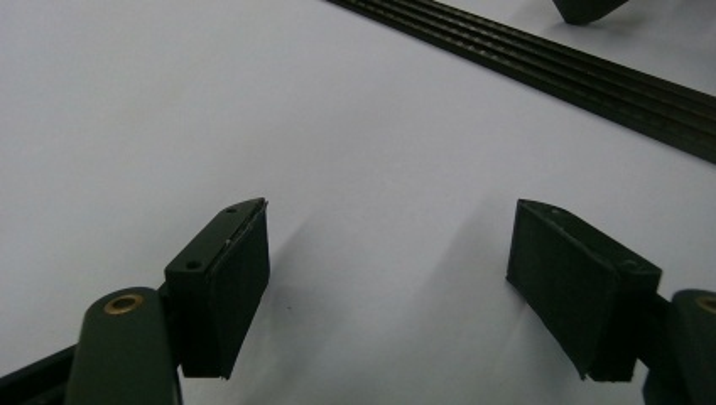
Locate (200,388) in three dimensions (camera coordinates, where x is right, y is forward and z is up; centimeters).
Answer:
(-3.7, 8.5, -4.4)

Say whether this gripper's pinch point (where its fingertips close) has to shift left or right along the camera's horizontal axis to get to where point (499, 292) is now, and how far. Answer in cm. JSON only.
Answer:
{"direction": "right", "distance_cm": 2.8}

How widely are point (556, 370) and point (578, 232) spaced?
1.62 inches

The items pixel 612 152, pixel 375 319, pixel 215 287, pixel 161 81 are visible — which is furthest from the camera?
pixel 161 81

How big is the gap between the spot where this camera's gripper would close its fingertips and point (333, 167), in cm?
2.7

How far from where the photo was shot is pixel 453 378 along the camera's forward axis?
91 millimetres

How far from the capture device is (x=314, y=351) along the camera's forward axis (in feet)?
0.315

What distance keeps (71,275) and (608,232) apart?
162 millimetres

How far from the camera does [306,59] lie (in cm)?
14.7

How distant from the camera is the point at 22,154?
0.438 ft

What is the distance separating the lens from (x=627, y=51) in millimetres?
140

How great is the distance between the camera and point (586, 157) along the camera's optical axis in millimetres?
118

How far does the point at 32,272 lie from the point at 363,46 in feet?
0.454

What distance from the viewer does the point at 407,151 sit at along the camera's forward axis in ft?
0.405

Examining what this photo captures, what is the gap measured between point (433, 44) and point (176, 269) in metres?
0.128

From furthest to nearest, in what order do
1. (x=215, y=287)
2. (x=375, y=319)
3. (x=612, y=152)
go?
(x=612, y=152) > (x=375, y=319) > (x=215, y=287)

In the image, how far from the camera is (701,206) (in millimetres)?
108

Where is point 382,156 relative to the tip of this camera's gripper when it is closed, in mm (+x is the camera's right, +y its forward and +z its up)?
(-2, 11, 22)

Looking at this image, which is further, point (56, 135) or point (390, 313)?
point (56, 135)

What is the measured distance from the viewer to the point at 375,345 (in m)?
0.096

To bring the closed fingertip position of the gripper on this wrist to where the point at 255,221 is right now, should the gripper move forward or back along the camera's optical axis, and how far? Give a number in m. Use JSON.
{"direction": "back", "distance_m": 0.030}

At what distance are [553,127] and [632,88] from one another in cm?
3.1

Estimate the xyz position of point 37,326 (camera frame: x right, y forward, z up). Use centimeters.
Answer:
(-9.1, 10.4, -3.6)

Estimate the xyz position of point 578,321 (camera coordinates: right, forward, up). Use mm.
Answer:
(41, 67, -22)

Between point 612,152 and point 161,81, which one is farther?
point 161,81

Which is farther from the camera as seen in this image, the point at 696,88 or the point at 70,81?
the point at 70,81

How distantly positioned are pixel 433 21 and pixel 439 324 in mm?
119
